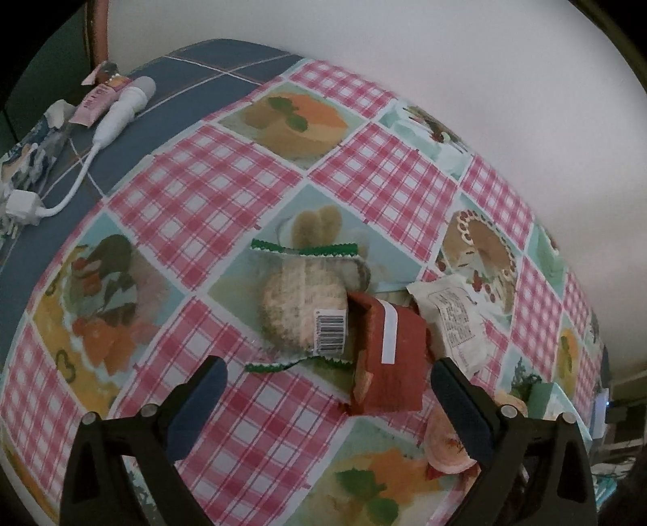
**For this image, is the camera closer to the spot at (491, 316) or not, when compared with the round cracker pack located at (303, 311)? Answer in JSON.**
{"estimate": false}

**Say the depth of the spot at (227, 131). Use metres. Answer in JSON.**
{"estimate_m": 0.19}

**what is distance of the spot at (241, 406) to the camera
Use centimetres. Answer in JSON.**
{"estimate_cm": 13}

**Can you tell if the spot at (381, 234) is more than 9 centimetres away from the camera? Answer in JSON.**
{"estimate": true}

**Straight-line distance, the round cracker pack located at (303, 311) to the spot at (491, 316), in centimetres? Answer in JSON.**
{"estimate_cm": 18}

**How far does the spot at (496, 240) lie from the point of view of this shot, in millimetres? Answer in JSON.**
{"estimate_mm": 234}

